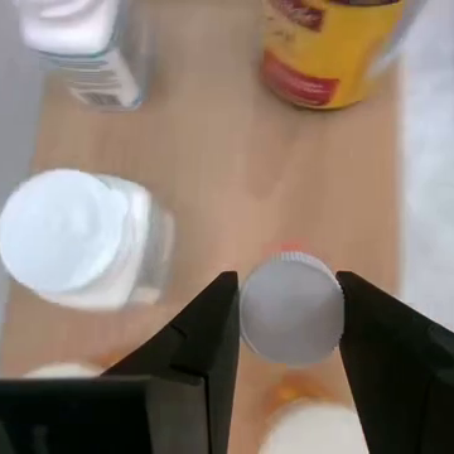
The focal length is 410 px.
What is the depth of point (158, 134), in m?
0.226
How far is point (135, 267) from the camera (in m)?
0.149
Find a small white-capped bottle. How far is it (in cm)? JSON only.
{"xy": [290, 307], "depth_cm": 9.7}
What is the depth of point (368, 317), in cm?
8.1
